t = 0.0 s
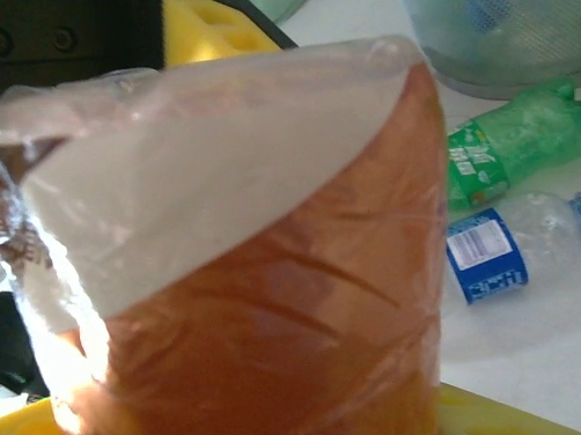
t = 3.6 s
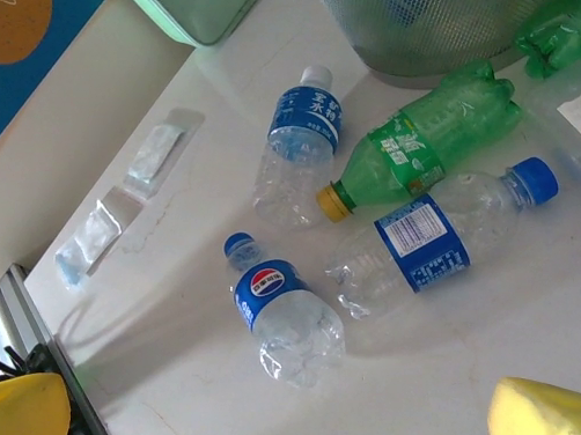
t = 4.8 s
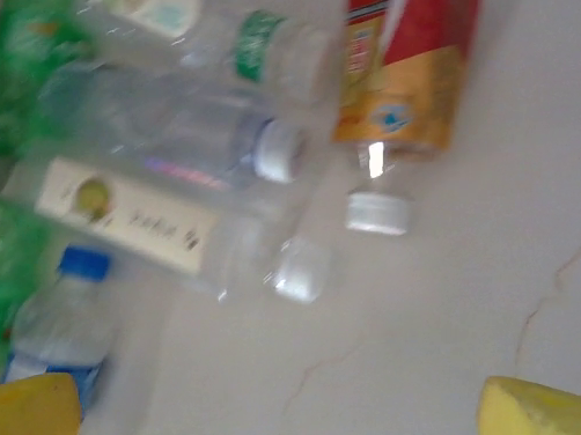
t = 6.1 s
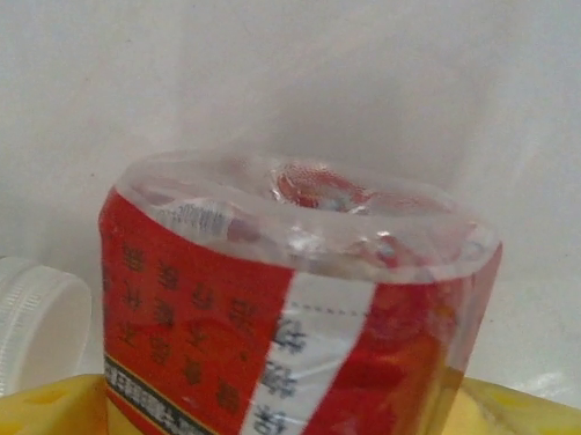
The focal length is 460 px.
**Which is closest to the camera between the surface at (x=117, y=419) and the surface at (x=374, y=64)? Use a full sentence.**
Out of the surface at (x=117, y=419) and the surface at (x=374, y=64), closest to the camera is the surface at (x=117, y=419).

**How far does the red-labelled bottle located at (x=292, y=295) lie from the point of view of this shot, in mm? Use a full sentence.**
The camera depth at the red-labelled bottle located at (x=292, y=295) is 55 mm.

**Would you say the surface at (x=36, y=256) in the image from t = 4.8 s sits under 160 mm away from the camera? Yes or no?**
no

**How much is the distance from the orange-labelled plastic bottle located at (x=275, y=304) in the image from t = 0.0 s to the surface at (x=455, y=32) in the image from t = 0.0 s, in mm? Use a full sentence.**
The real-world distance between the orange-labelled plastic bottle located at (x=275, y=304) in the image from t = 0.0 s and the surface at (x=455, y=32) in the image from t = 0.0 s is approximately 388 mm.

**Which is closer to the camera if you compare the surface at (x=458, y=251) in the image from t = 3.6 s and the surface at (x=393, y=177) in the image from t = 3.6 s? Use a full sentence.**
Of the surface at (x=458, y=251) in the image from t = 3.6 s and the surface at (x=393, y=177) in the image from t = 3.6 s, the lower depth value goes to the surface at (x=458, y=251) in the image from t = 3.6 s.

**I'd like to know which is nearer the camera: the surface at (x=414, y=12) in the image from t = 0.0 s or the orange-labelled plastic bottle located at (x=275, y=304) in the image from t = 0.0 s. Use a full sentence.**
Checking the surface at (x=414, y=12) in the image from t = 0.0 s against the orange-labelled plastic bottle located at (x=275, y=304) in the image from t = 0.0 s, the one with less depth is the orange-labelled plastic bottle located at (x=275, y=304) in the image from t = 0.0 s.

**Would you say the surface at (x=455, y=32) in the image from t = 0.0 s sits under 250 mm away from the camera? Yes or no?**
no

